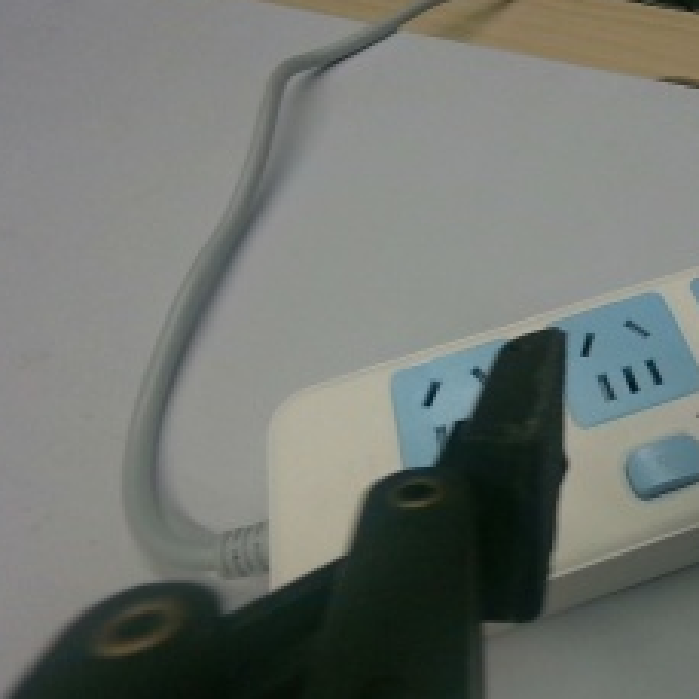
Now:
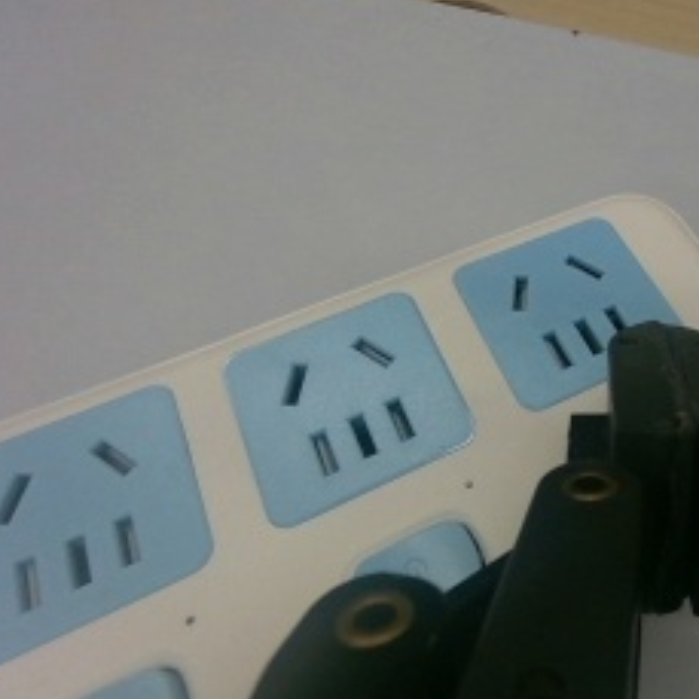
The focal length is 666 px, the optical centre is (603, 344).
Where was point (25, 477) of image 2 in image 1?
[436, 383]
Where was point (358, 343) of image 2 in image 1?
[627, 323]
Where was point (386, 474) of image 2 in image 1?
[645, 404]
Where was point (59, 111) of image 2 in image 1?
[410, 162]
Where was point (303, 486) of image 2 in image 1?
[595, 406]
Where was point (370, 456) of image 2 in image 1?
[635, 392]
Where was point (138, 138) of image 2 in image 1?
[460, 181]
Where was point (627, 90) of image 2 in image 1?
out of view
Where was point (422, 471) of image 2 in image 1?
[669, 405]
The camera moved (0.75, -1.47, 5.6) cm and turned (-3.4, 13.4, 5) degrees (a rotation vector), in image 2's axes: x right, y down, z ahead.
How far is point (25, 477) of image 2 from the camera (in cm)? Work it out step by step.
Match in image 1: (436, 383)
Lens distortion: small
Corrected for the turn = (436, 383) rotated by (3.4, -13.4, -5) degrees = (260, 368)
Shift in x = 260 - 25 = 235 px
Pixels from centre = 260 - 603 = -343 px
Depth = (focal length × move right - pixels from centre × move ahead) / shift = (666 × 0.75 - (-343) × 5.6) / 235 = (499.5 - (-1920.8)) / 235 = 2420.3 / 235 = 10.3 cm
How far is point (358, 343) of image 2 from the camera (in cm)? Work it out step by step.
Match in image 1: (627, 323)
Lens distortion: small
Corrected for the turn = (627, 323) rotated by (3.4, -13.4, -5) degrees = (466, 287)
Shift in x = 466 - 358 = 108 px
Pixels from centre = 466 - 603 = -137 px
Depth = (focal length × move right - pixels from centre × move ahead) / shift = (666 × 0.75 - (-137) × 5.6) / 108 = (499.5 - (-767.2)) / 108 = 1266.7 / 108 = 11.7 cm
